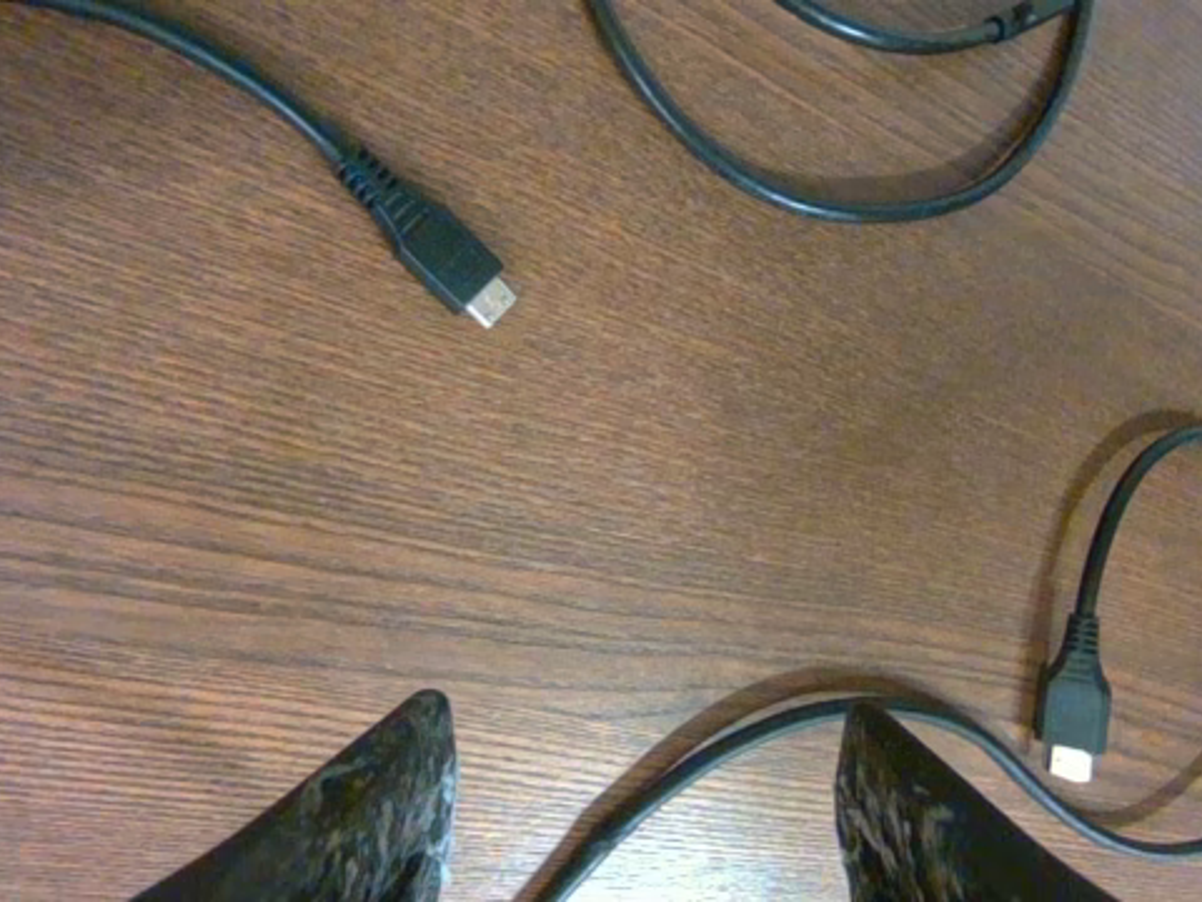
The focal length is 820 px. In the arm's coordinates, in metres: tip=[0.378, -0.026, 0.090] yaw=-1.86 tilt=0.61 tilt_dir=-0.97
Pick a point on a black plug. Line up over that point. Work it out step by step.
Black plug: at (1075, 692)
Where the gripper would land: (481, 598)
Error right in the picture ≈ 0.186 m
Error up in the picture ≈ -0.041 m
Picture right, in the arm's axes = (cos(yaw), sin(yaw)) = (cos(-1.86), sin(-1.86)) = (-0.285, -0.958)
Picture up, in the arm's axes = (-sin(yaw), cos(yaw)) = (0.958, -0.285)
Move = error right × picture right + error up × picture up = 0.186 × (-0.285, -0.958) + (-0.041) × (0.958, -0.285) = (-0.092, -0.167) m
New position = tip + move = (0.378, -0.026) + (-0.092, -0.167) = (0.286, -0.193) m
Length of the move = √((-0.092)² + (-0.167)²) = 0.191 m
Lined up before the move (within 0.02 m)? 0.191 ≥ 0.02, so no
